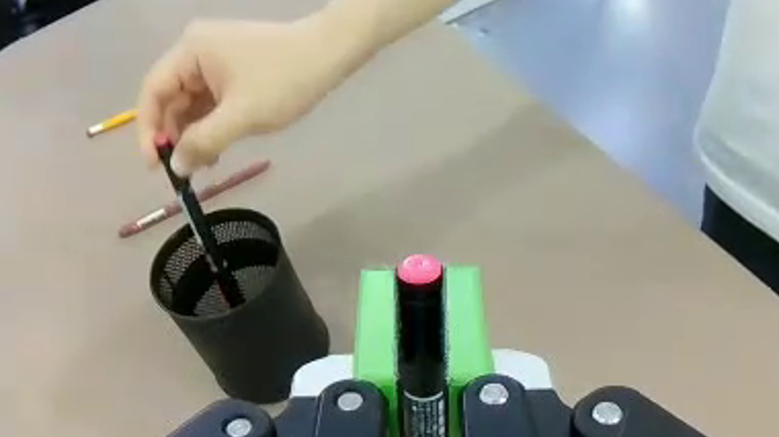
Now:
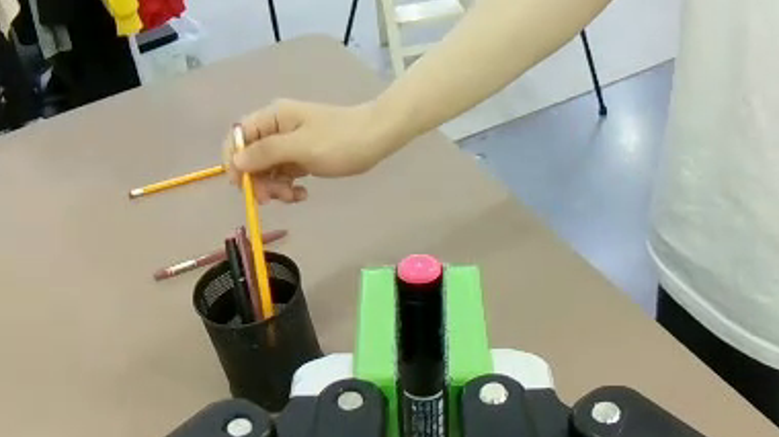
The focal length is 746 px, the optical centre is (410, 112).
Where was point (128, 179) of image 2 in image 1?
[87, 112]
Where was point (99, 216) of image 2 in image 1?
[56, 162]
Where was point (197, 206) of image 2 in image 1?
hidden
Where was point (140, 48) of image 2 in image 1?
out of view
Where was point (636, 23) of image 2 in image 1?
out of view
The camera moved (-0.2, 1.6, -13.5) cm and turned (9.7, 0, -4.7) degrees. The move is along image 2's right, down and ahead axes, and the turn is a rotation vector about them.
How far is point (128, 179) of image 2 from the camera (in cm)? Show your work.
Same point in image 1: (87, 112)
Lens distortion: too large to triangulate
Depth by eye ≈ 87.4 cm
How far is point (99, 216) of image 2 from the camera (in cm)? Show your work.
Same point in image 1: (56, 162)
Lens distortion: too large to triangulate
Depth by eye ≈ 80.9 cm
